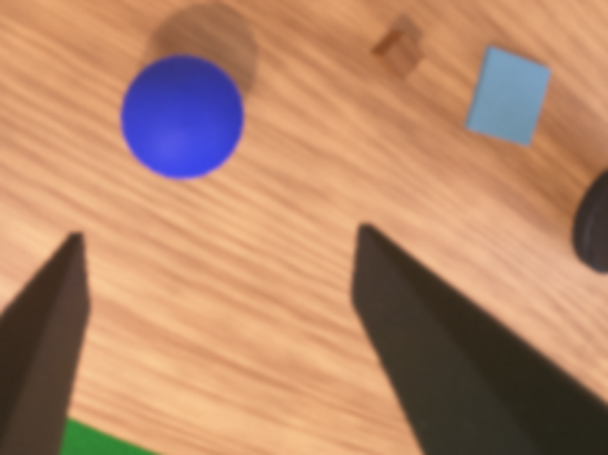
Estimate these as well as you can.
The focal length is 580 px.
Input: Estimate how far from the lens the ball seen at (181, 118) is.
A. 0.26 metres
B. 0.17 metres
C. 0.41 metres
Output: A. 0.26 metres
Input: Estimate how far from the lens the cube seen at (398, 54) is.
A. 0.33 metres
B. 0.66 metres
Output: A. 0.33 metres
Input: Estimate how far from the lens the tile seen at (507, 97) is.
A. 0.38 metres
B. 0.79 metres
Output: A. 0.38 metres
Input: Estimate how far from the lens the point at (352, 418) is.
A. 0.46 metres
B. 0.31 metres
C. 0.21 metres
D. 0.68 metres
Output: A. 0.46 metres
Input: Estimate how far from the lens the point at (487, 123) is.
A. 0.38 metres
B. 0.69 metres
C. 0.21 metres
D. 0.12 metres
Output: A. 0.38 metres
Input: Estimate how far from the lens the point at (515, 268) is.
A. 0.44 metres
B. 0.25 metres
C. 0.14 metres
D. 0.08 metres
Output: A. 0.44 metres
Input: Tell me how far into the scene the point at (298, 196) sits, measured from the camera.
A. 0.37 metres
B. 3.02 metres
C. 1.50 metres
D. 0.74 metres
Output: A. 0.37 metres
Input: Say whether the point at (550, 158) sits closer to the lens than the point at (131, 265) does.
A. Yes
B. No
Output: B. No
